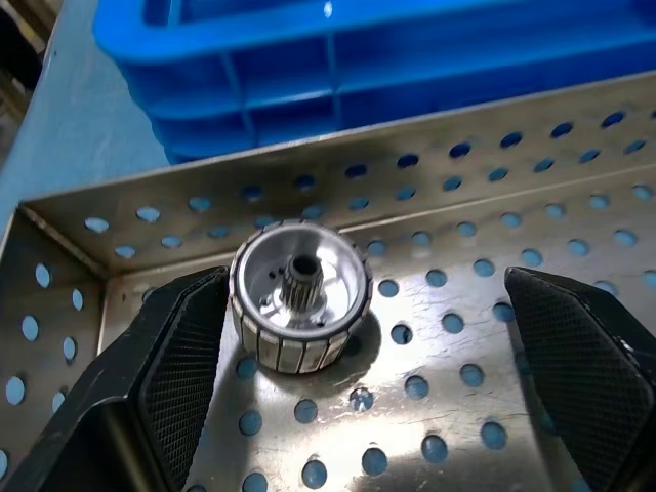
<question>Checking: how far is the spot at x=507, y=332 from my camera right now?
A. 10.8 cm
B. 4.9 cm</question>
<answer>A</answer>
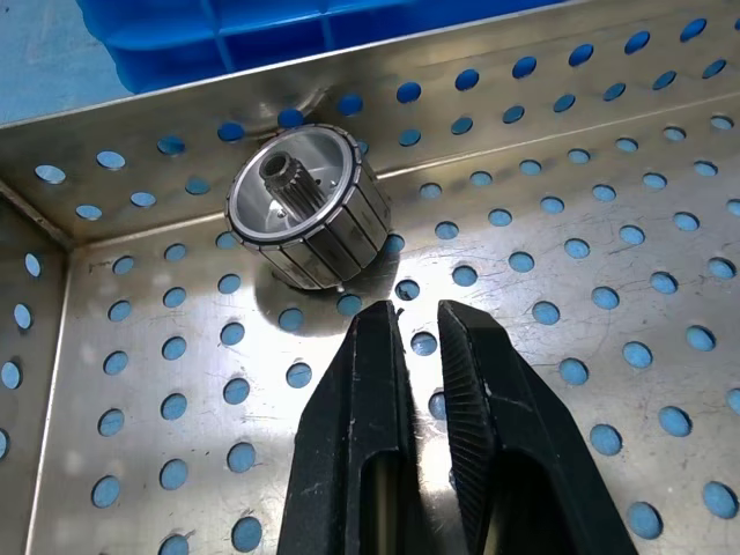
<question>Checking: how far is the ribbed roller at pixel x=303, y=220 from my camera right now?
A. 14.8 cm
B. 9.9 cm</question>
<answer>B</answer>
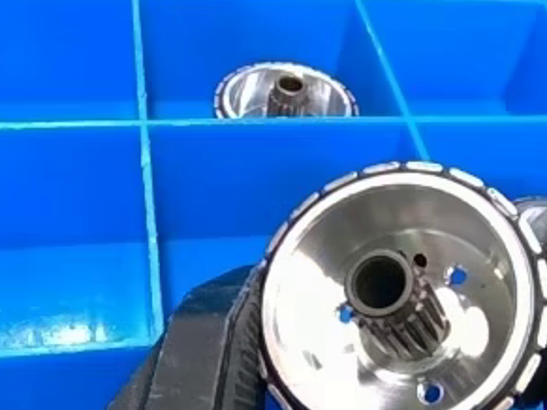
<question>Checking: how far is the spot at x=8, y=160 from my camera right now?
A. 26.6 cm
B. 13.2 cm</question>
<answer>B</answer>
